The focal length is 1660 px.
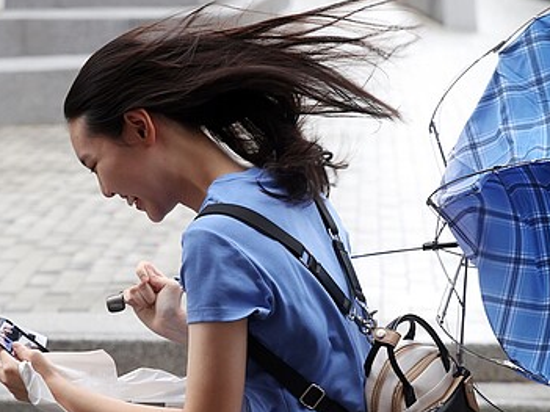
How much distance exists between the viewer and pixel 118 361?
6.69m

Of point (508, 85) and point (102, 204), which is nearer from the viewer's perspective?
point (508, 85)

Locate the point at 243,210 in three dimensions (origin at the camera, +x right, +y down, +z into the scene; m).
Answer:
(-0.05, 0.01, 2.74)

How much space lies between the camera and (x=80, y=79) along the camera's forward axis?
115 inches

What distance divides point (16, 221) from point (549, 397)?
4499 mm

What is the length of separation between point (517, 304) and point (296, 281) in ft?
1.57

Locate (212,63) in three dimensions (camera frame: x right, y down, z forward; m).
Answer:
(-0.11, -0.25, 2.88)

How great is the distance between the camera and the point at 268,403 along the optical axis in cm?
282

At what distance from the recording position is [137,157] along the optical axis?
2.90m

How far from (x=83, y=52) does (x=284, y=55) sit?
44.6 ft

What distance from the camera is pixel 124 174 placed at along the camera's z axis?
292 cm

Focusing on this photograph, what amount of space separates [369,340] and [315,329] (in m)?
0.16

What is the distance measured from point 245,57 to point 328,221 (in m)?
0.33

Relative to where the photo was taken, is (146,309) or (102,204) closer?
(146,309)

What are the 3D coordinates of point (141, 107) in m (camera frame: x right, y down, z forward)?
(-0.23, -0.17, 2.86)

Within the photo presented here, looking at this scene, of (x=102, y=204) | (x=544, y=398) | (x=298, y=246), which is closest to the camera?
(x=298, y=246)

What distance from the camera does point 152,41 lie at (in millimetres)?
2904

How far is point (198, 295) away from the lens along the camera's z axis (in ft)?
8.75

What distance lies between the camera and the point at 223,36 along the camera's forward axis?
294cm

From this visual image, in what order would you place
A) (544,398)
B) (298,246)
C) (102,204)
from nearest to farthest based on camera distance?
(298,246) < (544,398) < (102,204)

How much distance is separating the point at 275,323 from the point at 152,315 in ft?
1.89

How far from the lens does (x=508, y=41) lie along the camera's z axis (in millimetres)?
3107
